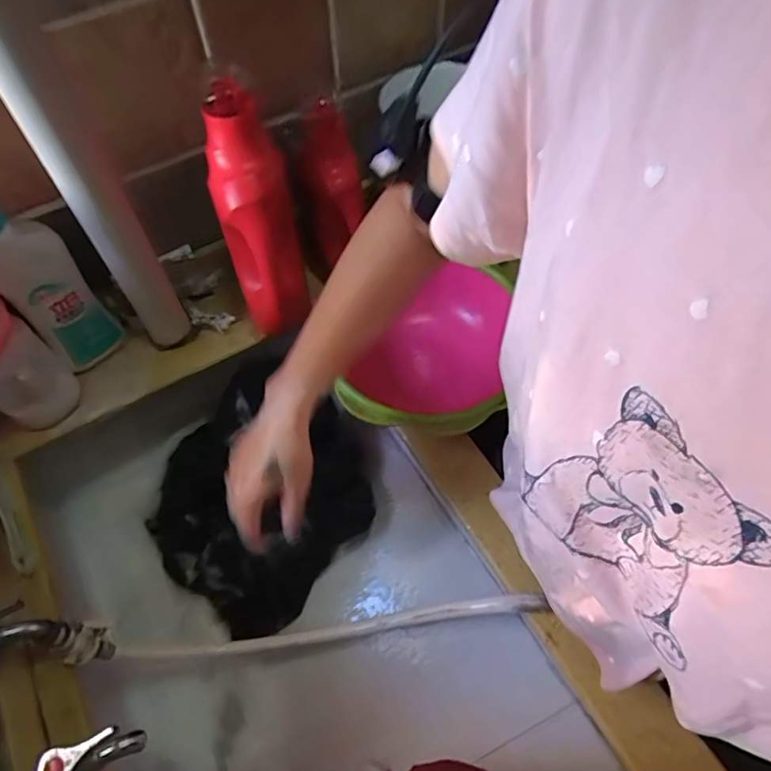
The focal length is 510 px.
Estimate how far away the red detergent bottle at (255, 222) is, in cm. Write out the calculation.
Edges: (224, 76), (280, 331)
Actual size ≈ 30.7 cm
Size in pixels = √((280 − 224)² + (331 − 76)²) = 261 px
Distance from the camera = focal length × actual size ÷ size in pixels = 510 × 30.7 ÷ 261 = 60.0 cm
